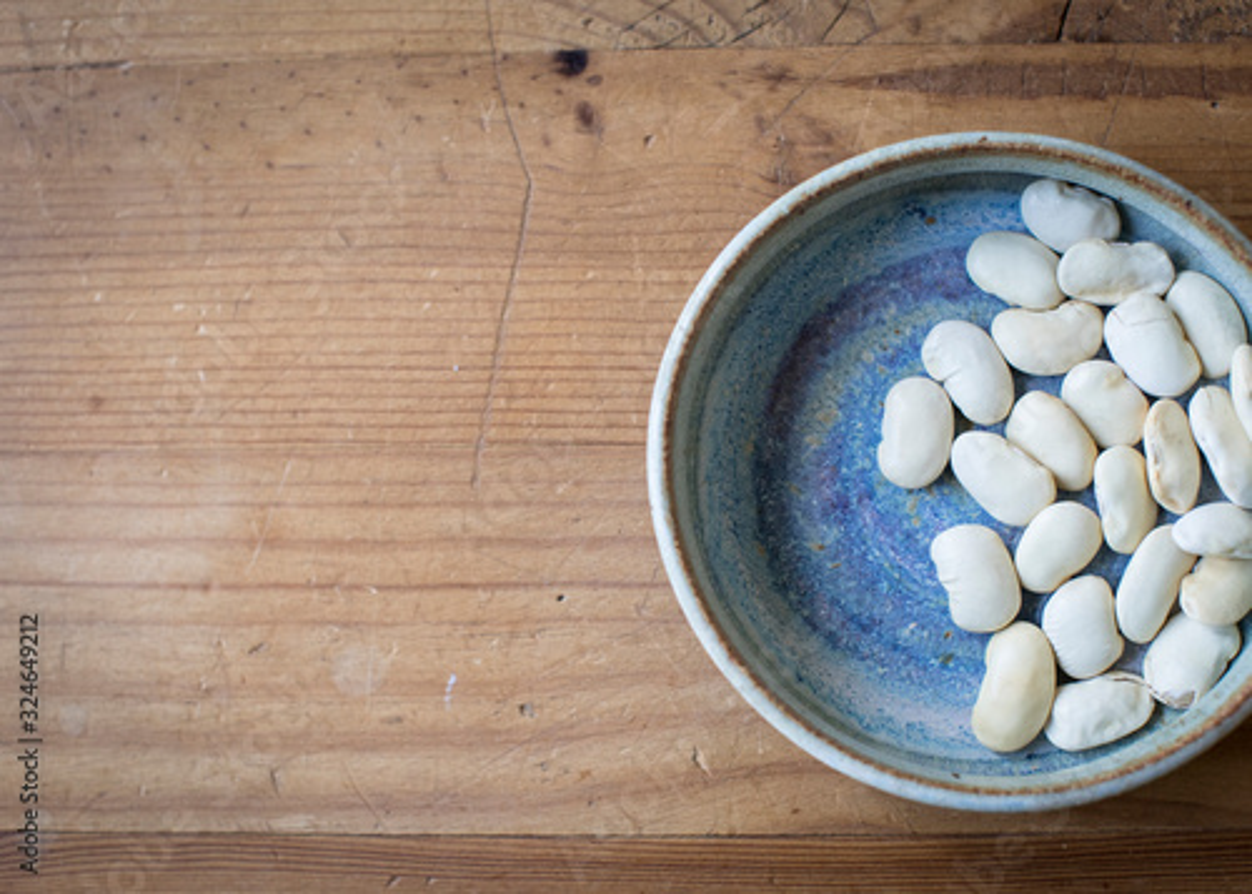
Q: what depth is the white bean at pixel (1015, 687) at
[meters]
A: I'd say 0.272 meters.
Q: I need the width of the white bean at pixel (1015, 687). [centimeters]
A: It measures about 1.2 centimeters.
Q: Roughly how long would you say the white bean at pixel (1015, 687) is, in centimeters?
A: That's around 2.2 centimeters.
